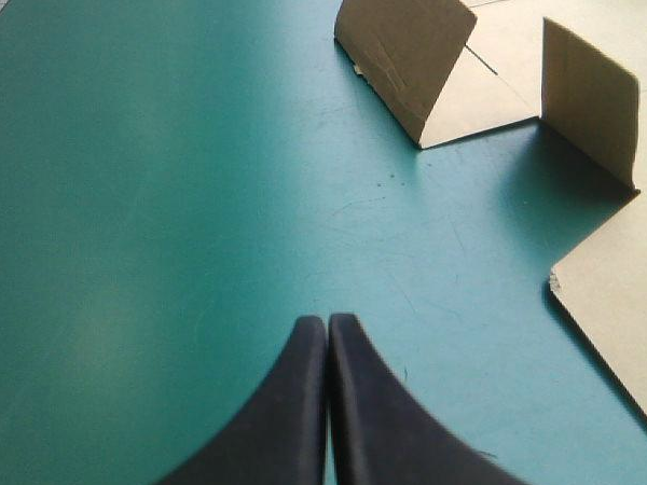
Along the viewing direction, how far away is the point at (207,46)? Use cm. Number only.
49.2

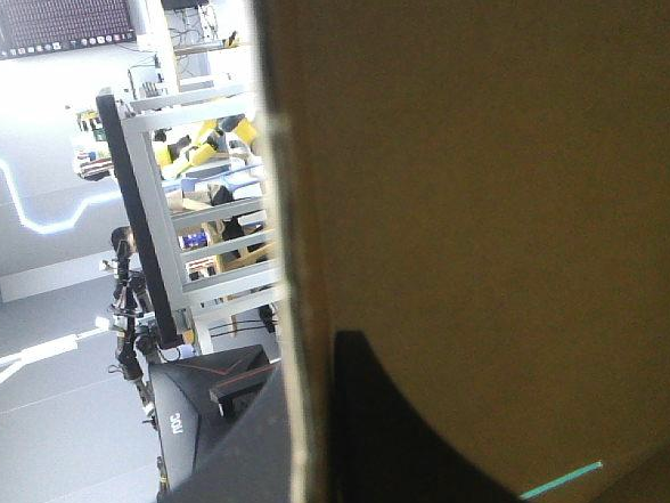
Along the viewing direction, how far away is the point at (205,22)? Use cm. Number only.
353.9

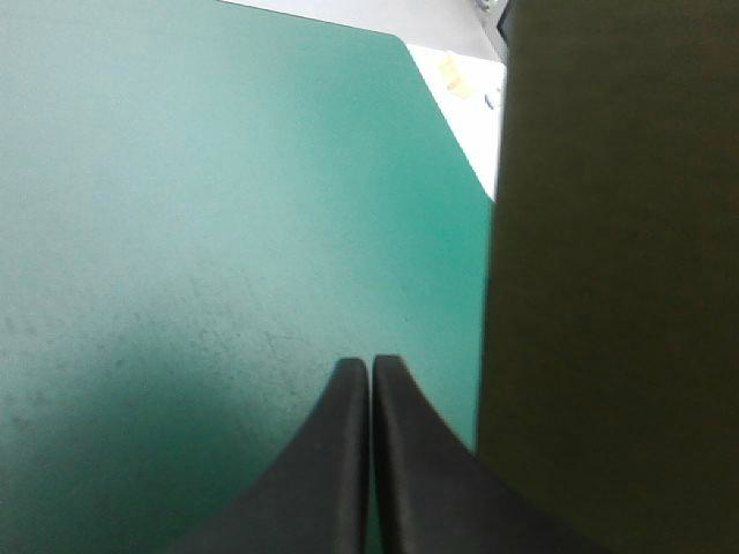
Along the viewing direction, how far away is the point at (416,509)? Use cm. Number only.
6.6

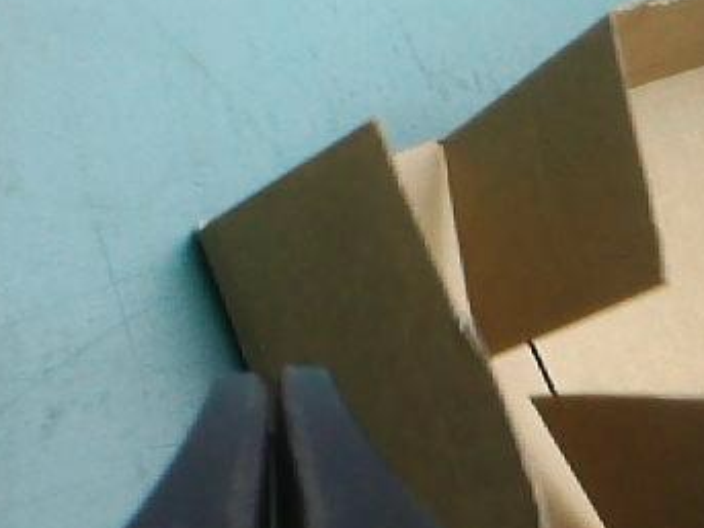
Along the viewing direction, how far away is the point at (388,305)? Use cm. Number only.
29.1

